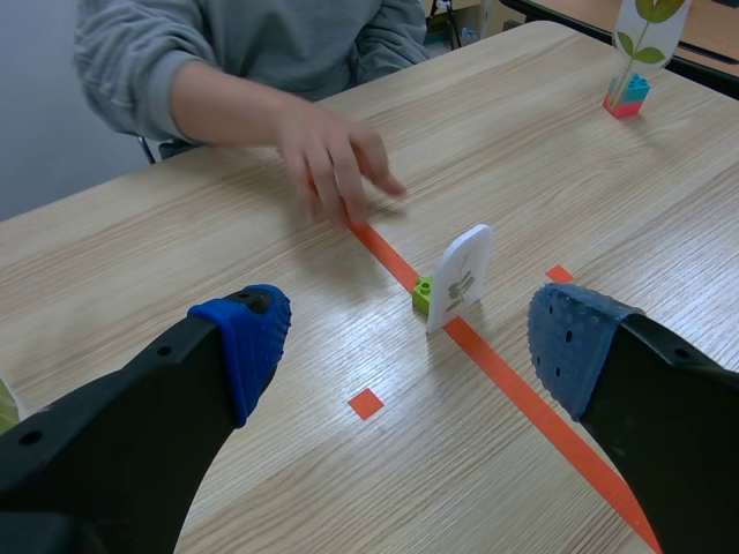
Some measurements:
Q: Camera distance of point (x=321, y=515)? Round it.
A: About 0.30 meters.
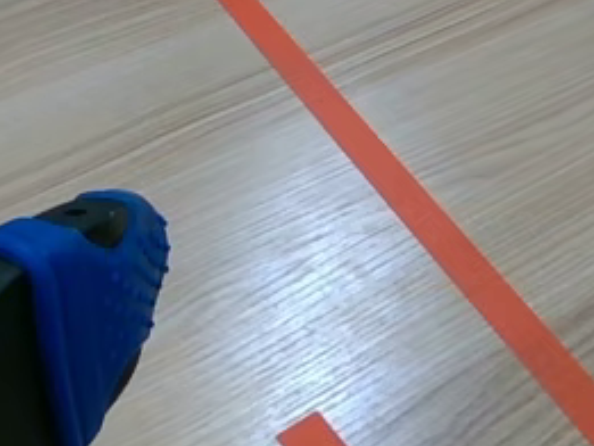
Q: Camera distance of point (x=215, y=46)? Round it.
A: About 0.49 meters.
